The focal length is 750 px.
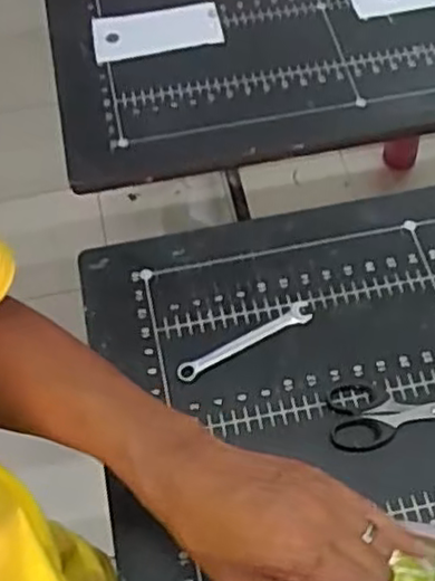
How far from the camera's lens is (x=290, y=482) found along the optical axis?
383 millimetres

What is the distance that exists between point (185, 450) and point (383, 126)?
503 mm

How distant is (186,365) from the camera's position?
0.627 m

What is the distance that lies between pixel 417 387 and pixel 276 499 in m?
0.279

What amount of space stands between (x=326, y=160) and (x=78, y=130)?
4.529 ft

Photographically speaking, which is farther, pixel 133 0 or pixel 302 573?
pixel 133 0

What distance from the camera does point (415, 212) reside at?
716mm

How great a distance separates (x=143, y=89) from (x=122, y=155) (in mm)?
91

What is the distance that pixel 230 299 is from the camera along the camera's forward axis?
0.676 metres

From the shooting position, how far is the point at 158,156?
776mm

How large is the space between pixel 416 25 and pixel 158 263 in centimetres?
43.1

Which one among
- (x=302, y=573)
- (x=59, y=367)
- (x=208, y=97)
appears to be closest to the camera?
(x=302, y=573)

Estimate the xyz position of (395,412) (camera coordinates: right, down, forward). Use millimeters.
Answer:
(144, 99, 596)

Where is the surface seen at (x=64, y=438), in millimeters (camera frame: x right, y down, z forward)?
(-90, 87, 441)

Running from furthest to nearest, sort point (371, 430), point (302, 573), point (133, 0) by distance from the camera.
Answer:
point (133, 0), point (371, 430), point (302, 573)

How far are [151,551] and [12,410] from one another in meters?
0.171

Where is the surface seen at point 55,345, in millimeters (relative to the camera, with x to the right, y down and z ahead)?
(-99, 34, 460)

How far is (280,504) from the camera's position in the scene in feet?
1.205

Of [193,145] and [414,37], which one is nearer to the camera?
[193,145]

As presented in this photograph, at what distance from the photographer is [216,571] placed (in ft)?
1.253

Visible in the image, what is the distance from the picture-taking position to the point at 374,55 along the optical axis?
0.843 metres

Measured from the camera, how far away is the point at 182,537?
15.07 inches

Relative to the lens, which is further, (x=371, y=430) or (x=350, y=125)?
(x=350, y=125)
